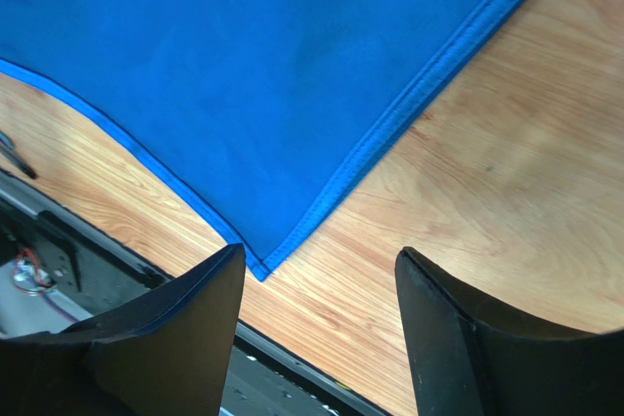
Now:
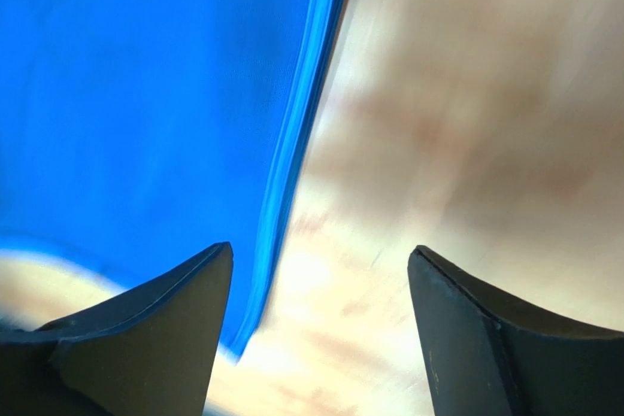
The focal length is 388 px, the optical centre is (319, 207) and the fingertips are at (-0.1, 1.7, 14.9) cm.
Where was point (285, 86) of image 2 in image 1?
out of view
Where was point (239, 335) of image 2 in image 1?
[271, 257]
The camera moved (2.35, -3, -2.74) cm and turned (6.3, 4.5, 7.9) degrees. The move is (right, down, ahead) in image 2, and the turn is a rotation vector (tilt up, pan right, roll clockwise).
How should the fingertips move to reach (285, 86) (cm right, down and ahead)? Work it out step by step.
Match in image 1: out of view, so can't triangulate
Depth by eye ≈ 15.8 cm
Right of the camera = (x - centre x) × depth / focal length = (285 - 319) × 15.8 / 388 = -1.4 cm
Down from the camera = (y - centre y) × depth / focal length = (86 - 207) × 15.8 / 388 = -4.9 cm
Offset = (right, down, depth) - fingertips = (-1.4, -4.9, 15.8) - (-0.1, 1.7, 14.9) = (-1.3, -6.6, 0.9) cm
Is that point where the fingertips would close? no
